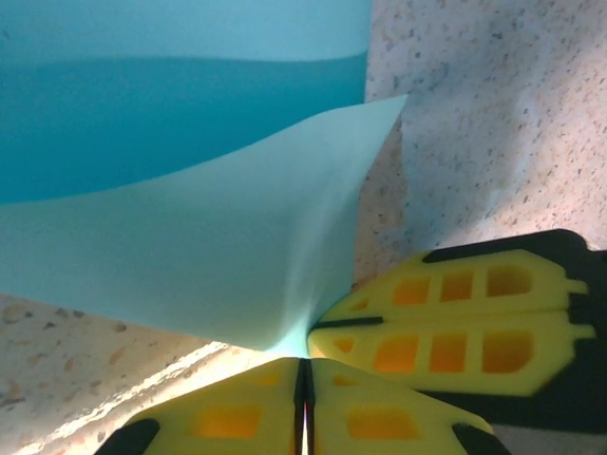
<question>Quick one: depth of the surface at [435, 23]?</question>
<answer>Approx. 9.8 centimetres</answer>
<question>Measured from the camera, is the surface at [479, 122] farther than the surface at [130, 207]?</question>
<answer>Yes</answer>
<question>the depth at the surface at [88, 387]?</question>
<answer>Approx. 8.0 centimetres</answer>
